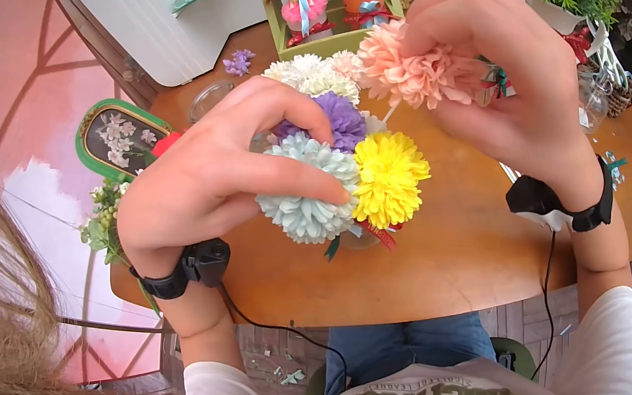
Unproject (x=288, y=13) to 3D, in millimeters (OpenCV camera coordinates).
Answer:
(-46, -273, 328)

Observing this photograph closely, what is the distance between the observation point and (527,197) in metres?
0.17

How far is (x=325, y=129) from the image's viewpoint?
0.16 meters

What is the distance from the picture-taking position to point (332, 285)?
12.40 inches

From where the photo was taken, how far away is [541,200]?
6.12 inches

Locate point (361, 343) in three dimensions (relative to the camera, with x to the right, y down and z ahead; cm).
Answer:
(9.2, 31.3, 50.9)

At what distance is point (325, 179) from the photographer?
14.6cm

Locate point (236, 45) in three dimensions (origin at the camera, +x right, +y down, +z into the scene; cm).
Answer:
(-24.6, -45.1, 68.2)

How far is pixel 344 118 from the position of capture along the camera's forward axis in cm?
16.9

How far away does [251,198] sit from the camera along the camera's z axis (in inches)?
6.39

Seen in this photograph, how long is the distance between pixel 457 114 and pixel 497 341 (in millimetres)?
669

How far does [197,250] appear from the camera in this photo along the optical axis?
0.668 ft

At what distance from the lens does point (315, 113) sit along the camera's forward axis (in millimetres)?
149
